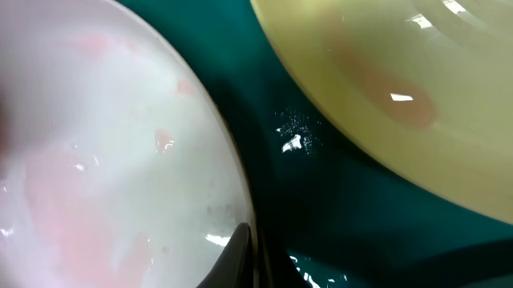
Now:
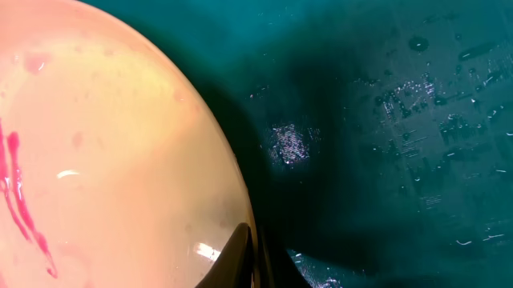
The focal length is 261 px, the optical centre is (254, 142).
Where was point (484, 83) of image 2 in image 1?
out of view
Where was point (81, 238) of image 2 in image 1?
[142, 156]
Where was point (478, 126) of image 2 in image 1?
out of view
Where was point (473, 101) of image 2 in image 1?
out of view
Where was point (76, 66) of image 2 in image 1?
out of view
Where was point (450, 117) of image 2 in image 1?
out of view
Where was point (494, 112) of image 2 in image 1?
out of view
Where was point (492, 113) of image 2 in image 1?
out of view
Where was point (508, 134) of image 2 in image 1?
out of view
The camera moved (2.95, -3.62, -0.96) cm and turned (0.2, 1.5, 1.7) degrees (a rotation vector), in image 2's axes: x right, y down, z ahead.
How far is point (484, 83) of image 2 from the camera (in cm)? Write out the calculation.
Match in image 1: out of view, so can't triangulate
Depth by eye ≈ 7.8 cm
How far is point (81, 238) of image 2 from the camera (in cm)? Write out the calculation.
Match in image 1: (142, 156)
Lens distortion: small
Without the rotation = (142, 156) rotated by (-0.2, -1.5, -1.7) degrees = (134, 161)
Shift in y = 161 - 238 = -77 px
Pixels from centre = 161 - 142 = 19 px
Depth = (focal length · move down - pixels from centre · move ahead) / shift = (261 · (-3.62) - 19 · (-0.96)) / (-77) = (-944.82 - (-18.24)) / (-77) = -926.58 / (-77) = 12.0 cm
